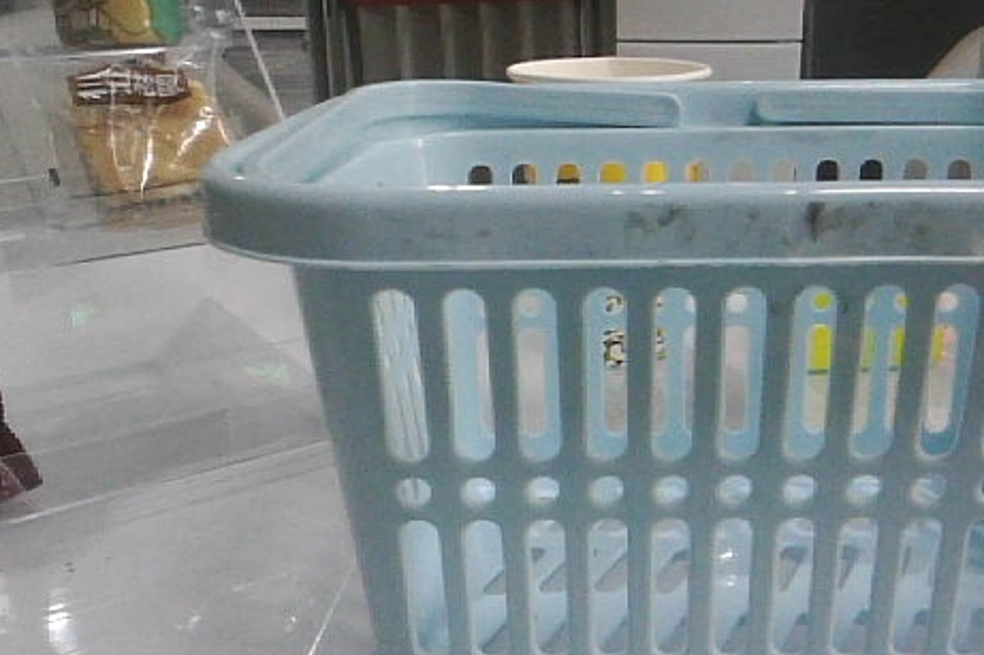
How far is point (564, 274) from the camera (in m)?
0.280
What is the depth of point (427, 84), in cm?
44.8
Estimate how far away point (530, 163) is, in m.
0.460
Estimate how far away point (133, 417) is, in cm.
58.7
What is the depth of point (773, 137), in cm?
45.7
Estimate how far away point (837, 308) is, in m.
0.283
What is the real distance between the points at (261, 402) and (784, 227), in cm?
42.5
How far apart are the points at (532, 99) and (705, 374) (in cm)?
21.7
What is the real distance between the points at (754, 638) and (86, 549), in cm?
30.2
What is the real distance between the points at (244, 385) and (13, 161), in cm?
113.7
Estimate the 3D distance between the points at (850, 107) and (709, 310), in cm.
21.6
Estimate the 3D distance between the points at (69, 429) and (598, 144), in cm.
33.9
